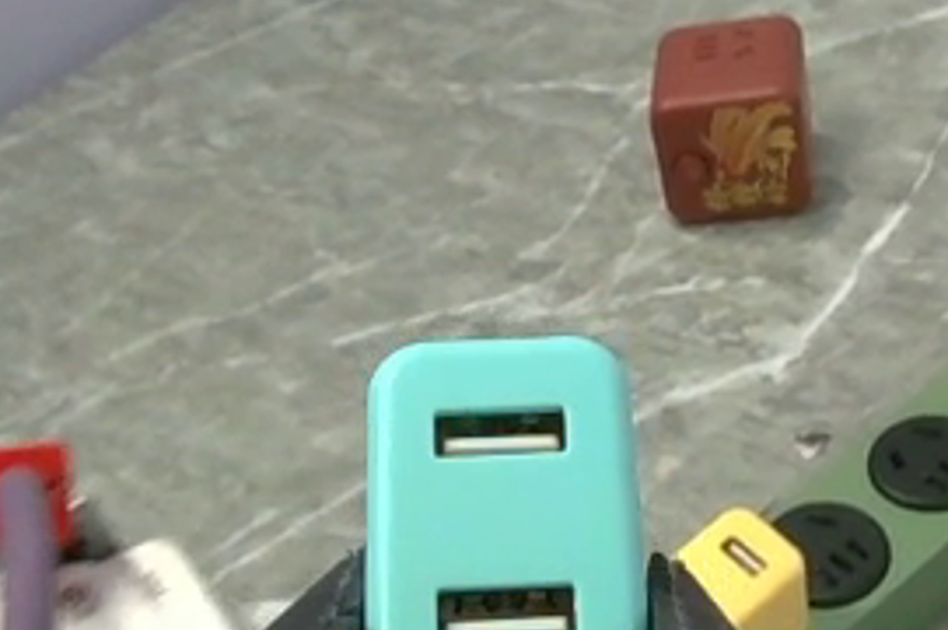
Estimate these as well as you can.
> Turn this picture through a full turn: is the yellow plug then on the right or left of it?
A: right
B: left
A
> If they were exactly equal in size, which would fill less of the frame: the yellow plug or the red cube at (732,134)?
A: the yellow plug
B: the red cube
B
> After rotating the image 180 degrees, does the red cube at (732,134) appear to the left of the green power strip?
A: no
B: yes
A
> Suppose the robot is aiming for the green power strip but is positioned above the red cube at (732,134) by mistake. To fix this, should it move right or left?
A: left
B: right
B
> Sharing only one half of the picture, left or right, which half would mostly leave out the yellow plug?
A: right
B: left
B
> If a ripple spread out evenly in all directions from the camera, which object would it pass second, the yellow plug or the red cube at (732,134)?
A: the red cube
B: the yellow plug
A
